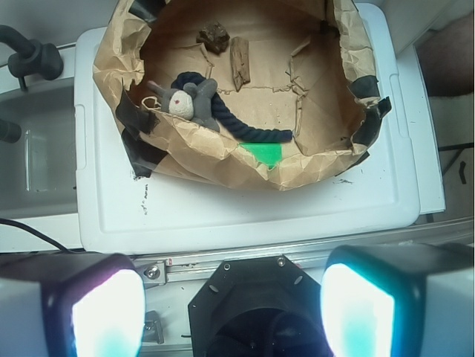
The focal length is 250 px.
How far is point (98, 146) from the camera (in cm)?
29.6
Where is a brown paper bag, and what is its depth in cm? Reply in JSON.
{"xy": [312, 87], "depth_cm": 29.8}
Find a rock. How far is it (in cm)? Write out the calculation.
Position in the image: (213, 35)
Edge pixels: (202, 28), (227, 45)
Apparent size = √((227 - 202)² + (45 - 28)²) = 30 px
True size ≈ 3.6 cm
Distance from the camera = focal length · true size / apparent size = 250 · 3.6 / 30 = 30.0 cm
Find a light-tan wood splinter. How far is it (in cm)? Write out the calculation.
Position in the image: (240, 44)
Edge pixels: (238, 37), (241, 86)
Apparent size = √((241 - 238)² + (86 - 37)²) = 49 px
True size ≈ 6.3 cm
Distance from the camera = focal length · true size / apparent size = 250 · 6.3 / 49 = 32.1 cm
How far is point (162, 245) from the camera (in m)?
0.288
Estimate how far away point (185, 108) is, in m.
0.244
